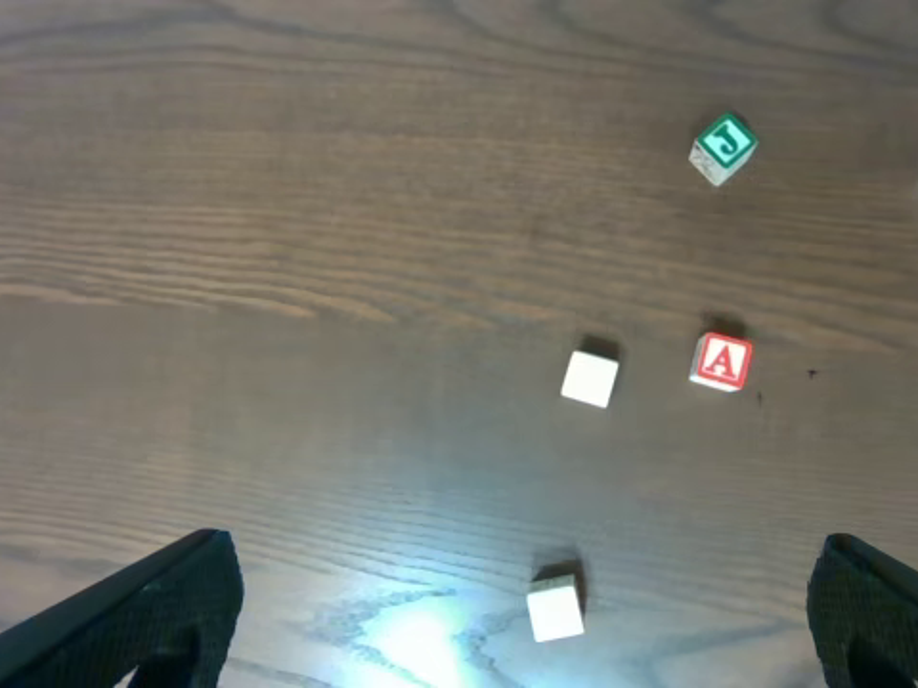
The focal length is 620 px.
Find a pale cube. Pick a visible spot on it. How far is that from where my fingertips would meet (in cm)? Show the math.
Where the fingertips would meet: pixel (512, 564), depth ≈ 9.5 cm
Pale cube: pixel (725, 146), depth ≈ 41.0 cm
Forward = object depth - fingertip depth = 41.0 - 9.5 = 31.5 cm
Right of the fingertips ≈ 13.8 cm
Down from the fingertips ≈ -16.5 cm
Distance = √(forward² + right² + down²) = √(31.5² + 13.8² + (-16.5)²) = 38.1 cm
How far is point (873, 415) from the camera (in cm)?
40.7
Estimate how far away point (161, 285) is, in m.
0.473
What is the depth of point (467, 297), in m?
0.447
